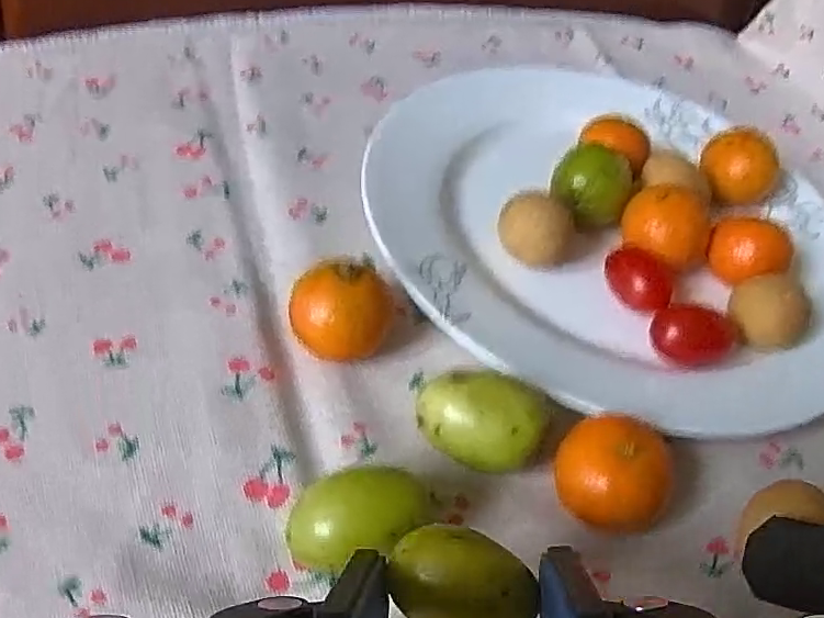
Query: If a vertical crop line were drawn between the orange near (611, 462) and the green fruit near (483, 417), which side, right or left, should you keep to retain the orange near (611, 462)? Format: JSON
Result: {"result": "right"}
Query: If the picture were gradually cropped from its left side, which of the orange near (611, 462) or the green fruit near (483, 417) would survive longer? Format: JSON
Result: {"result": "the orange"}
